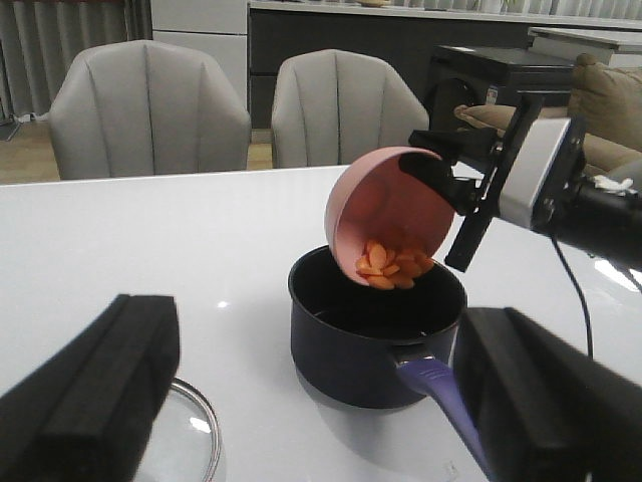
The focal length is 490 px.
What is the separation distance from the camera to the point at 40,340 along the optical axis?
0.501m

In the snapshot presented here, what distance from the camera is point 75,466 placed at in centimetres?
7.1

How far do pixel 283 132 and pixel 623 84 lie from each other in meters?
1.347

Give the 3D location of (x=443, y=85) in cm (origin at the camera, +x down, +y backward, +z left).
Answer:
(-63.0, -234.5, -57.9)

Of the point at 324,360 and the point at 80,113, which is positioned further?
the point at 80,113

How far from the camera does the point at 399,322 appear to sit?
55.0cm

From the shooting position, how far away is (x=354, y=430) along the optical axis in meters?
0.426

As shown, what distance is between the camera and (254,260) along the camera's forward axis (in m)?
0.666

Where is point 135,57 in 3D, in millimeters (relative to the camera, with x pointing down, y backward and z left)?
(-421, -1296, 486)

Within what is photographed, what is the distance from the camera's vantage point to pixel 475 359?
0.311 ft

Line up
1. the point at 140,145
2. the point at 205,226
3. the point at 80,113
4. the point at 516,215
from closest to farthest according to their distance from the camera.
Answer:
1. the point at 516,215
2. the point at 205,226
3. the point at 80,113
4. the point at 140,145

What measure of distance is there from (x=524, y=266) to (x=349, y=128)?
871 millimetres

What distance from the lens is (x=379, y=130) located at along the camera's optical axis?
1.476 metres

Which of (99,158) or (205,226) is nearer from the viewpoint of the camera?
(205,226)

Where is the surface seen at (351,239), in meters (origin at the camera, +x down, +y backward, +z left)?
(0.020, -0.463, -0.028)

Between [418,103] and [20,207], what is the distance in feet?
3.429

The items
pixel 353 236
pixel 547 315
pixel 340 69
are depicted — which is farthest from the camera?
pixel 340 69

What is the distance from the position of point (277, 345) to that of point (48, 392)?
0.453m

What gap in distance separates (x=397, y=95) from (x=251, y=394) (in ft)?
3.763

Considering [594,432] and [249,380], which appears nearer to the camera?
[594,432]

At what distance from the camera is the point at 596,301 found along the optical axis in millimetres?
632

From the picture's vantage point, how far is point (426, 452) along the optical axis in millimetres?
411
